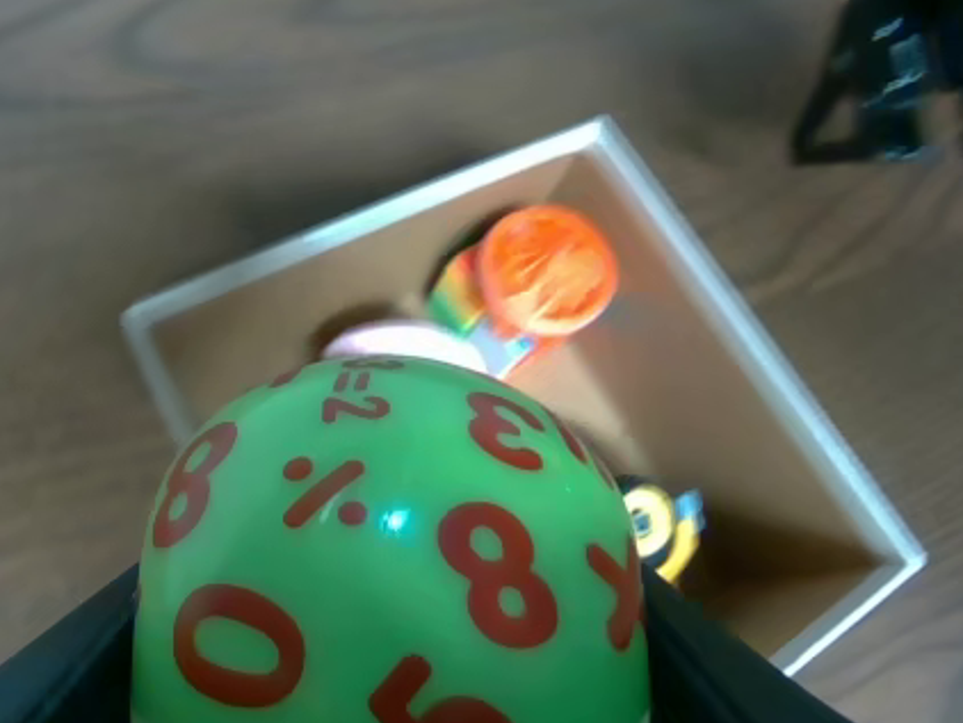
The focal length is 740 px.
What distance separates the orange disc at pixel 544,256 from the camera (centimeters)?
Around 27.4 cm.

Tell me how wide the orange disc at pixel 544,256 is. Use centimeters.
Around 5.3 cm.

